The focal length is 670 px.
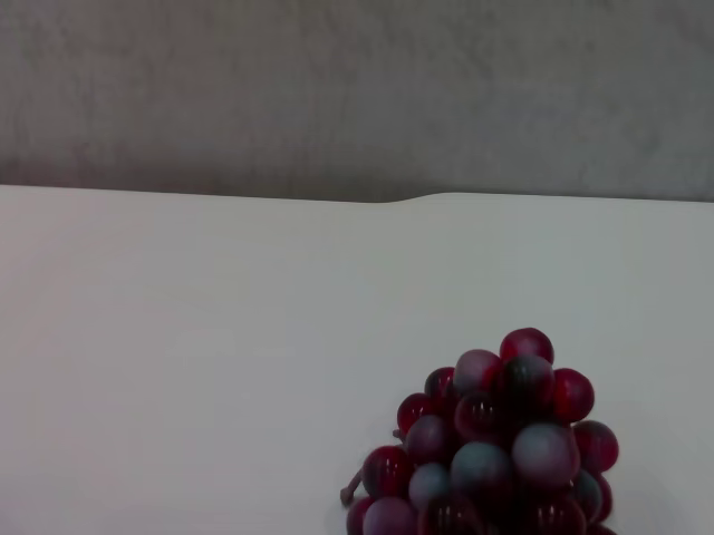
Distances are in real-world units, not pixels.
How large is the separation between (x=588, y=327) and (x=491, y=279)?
65 mm

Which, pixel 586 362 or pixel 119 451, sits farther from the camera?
pixel 586 362

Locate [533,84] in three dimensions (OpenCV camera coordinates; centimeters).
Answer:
(11.3, -12.3, 45.2)

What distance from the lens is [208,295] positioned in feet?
1.287

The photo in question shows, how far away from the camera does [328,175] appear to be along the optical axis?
1.695ft

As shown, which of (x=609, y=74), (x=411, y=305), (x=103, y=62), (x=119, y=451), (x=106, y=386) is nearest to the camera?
(x=119, y=451)

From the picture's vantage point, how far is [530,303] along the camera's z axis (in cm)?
37.8

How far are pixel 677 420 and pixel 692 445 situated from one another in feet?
0.048

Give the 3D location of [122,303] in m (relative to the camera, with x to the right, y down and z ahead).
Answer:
(-0.138, 0.020, 0.387)

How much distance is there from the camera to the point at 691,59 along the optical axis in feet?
1.395

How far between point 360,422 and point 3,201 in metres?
0.359

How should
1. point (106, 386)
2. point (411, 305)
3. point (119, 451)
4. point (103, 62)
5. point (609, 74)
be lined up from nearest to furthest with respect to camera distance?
1. point (119, 451)
2. point (106, 386)
3. point (411, 305)
4. point (609, 74)
5. point (103, 62)

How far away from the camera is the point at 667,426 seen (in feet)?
0.972

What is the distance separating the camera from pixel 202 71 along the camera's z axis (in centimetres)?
49.1

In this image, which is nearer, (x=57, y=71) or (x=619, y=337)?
(x=619, y=337)

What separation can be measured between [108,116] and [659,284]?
1.341ft

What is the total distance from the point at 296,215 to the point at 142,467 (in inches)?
9.16

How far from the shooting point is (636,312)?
0.369 m

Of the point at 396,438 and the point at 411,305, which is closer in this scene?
the point at 396,438

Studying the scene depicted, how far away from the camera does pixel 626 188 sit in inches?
18.98

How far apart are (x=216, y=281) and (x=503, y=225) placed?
19.3cm

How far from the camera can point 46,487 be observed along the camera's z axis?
27.5 centimetres

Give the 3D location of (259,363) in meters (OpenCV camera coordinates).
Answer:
(-0.053, 0.048, 0.338)
